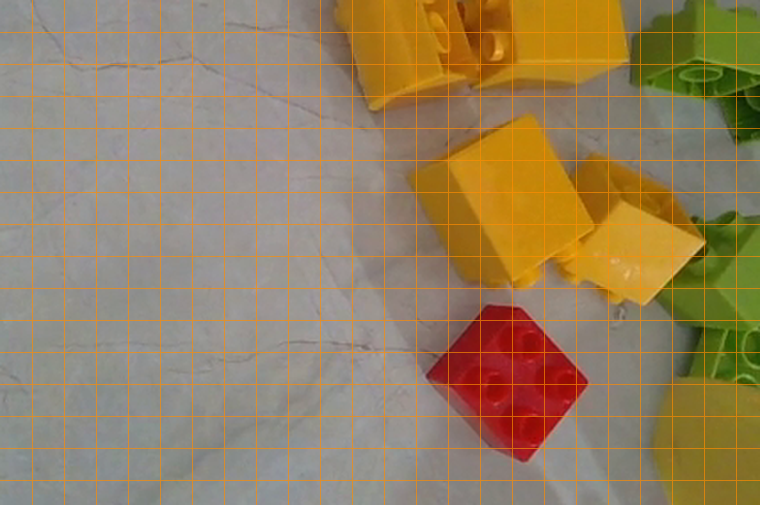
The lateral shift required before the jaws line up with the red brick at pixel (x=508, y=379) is 6 cm right.
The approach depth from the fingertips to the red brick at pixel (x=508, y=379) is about 8 cm.
